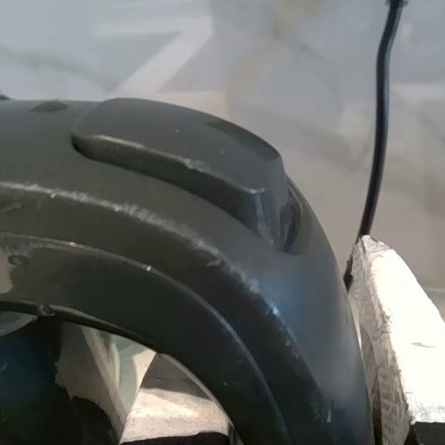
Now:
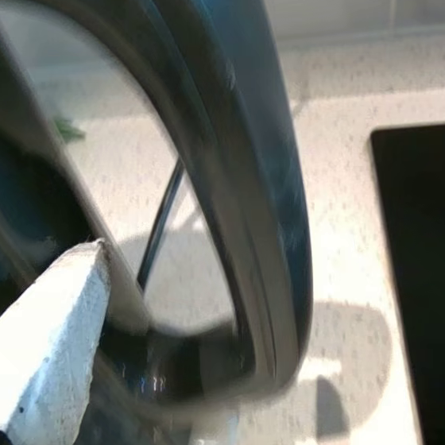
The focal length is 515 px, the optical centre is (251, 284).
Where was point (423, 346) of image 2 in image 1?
out of view
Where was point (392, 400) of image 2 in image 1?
out of view
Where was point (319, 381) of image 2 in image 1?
out of view
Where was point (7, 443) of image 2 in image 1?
on the gripper
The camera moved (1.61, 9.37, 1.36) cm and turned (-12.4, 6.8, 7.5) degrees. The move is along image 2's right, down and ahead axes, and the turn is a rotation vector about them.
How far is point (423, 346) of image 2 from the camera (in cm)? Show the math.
Same point in image 1: out of view, so can't triangulate
Depth ≈ 26.4 cm
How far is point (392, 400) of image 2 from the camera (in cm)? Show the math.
Same point in image 1: out of view, so can't triangulate
Depth ≈ 25.1 cm
